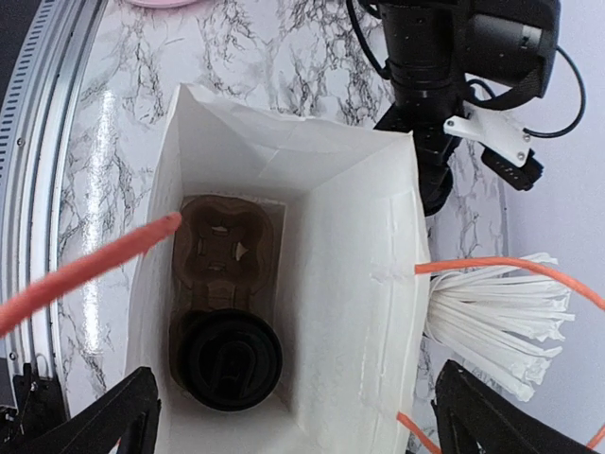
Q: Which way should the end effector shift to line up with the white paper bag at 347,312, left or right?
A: right
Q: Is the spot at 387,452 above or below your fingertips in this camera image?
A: below
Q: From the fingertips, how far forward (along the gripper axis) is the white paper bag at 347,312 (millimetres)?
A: 95
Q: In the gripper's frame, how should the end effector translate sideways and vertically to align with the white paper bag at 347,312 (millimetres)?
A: right by 33 and down by 51
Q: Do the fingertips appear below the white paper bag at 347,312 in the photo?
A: yes
